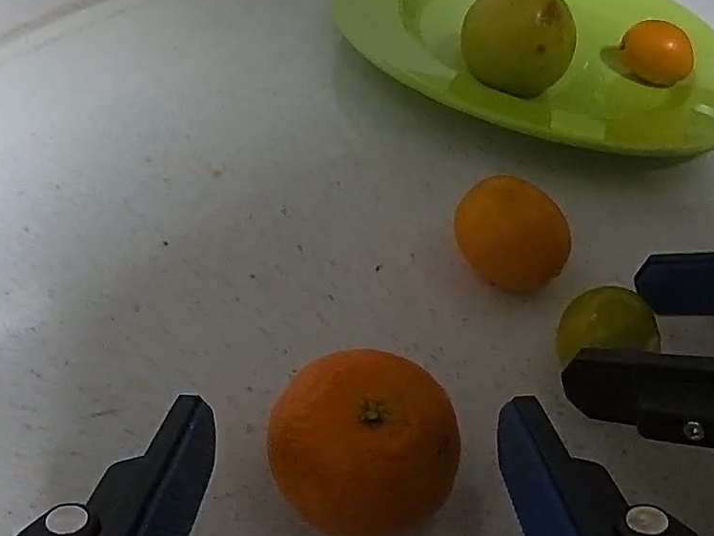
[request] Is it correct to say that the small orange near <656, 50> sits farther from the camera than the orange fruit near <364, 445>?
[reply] yes
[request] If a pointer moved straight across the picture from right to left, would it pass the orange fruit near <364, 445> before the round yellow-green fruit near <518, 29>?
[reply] no
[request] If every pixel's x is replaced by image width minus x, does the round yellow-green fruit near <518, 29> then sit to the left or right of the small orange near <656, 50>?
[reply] right
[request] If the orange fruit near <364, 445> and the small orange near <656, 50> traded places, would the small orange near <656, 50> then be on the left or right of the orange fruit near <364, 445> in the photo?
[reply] left
